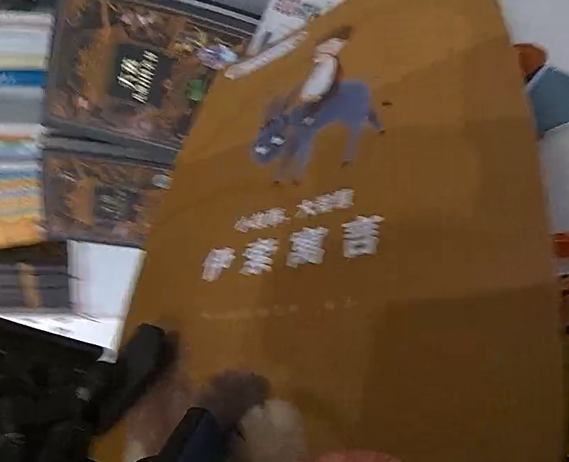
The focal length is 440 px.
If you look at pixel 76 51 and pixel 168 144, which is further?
pixel 168 144

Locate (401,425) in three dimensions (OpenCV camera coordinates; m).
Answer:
(0.023, 0.039, 0.079)

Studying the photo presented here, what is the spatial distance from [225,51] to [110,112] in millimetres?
156

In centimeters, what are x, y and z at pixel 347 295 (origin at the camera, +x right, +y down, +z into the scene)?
(1.5, 1.6, 10.6)

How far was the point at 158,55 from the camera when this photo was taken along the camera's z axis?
41.9cm

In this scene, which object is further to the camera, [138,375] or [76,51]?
[76,51]

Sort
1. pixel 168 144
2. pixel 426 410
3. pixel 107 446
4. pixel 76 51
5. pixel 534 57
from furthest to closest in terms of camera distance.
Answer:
pixel 168 144, pixel 76 51, pixel 107 446, pixel 534 57, pixel 426 410

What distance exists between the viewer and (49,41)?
0.39 metres

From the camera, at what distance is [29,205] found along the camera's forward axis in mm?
653

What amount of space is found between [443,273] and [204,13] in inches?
15.42

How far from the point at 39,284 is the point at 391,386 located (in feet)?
2.81

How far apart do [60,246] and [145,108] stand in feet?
1.40

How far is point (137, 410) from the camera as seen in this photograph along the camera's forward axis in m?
0.13

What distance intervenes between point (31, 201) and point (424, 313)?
72.8 cm

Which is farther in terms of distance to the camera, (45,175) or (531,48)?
(45,175)

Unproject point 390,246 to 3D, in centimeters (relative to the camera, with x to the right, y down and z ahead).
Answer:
(2.6, 0.4, 10.4)

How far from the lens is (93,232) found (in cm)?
63.2

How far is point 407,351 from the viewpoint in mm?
87

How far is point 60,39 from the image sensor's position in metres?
0.39

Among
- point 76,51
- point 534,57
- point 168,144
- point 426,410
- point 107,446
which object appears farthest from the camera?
point 168,144

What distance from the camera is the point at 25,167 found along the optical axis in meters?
0.59

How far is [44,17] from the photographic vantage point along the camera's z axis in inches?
16.95

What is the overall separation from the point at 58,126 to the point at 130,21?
16.6cm
